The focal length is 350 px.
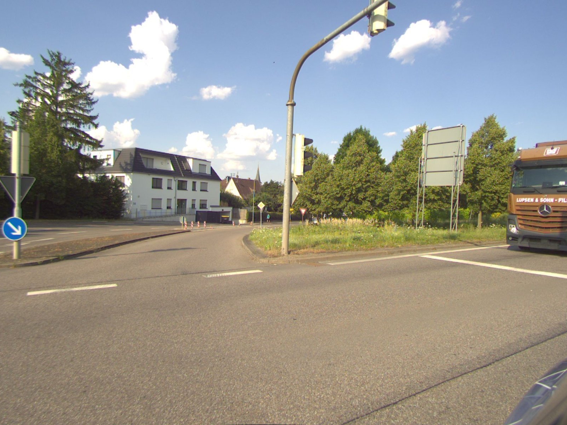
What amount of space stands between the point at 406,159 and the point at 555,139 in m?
19.7

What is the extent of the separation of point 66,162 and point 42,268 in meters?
28.4

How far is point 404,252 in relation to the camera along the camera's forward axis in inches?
454

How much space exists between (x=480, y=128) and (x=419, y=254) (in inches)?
1046

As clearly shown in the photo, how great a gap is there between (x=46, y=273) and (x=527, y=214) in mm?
14307

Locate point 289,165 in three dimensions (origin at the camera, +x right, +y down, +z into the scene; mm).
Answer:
(159, -1271, 9909)

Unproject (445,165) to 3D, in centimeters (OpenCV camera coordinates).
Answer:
(819, -228, 1827)

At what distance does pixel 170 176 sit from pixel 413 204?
36.1 metres

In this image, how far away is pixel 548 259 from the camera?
10.6 meters

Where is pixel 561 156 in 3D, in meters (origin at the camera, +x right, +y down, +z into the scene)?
(8.91, -1.75, 11.79)

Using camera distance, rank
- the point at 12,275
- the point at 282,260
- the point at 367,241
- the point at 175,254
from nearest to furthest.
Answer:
the point at 12,275
the point at 282,260
the point at 175,254
the point at 367,241

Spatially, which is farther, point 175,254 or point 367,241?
point 367,241

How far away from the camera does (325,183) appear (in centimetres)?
3732

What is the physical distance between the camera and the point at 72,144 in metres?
37.6

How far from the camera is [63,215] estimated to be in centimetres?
3602

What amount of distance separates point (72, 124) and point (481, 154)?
141 ft

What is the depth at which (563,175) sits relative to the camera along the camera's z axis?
13.4 metres

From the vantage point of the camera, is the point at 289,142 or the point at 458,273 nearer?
the point at 458,273

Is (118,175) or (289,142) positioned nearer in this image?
(289,142)

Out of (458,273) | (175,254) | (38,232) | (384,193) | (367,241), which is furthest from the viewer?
(384,193)

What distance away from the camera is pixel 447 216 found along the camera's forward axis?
133 feet

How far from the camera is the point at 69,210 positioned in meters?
36.7

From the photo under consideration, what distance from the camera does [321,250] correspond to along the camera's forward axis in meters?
10.5
